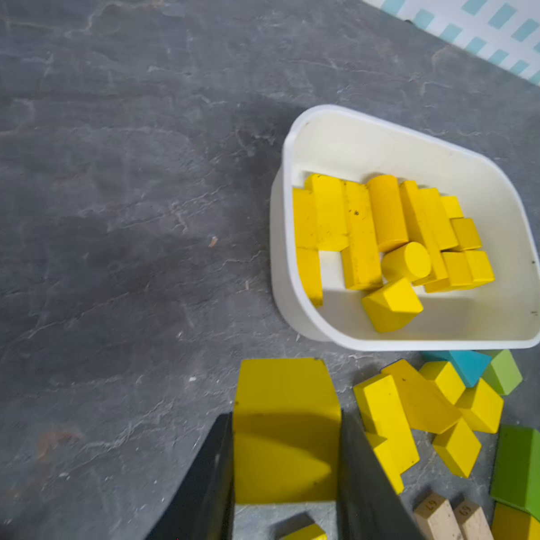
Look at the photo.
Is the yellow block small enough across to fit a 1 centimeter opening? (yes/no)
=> No
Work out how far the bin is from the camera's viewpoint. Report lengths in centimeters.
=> 24.5 centimeters
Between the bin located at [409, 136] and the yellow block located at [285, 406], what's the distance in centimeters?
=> 23.4 centimeters
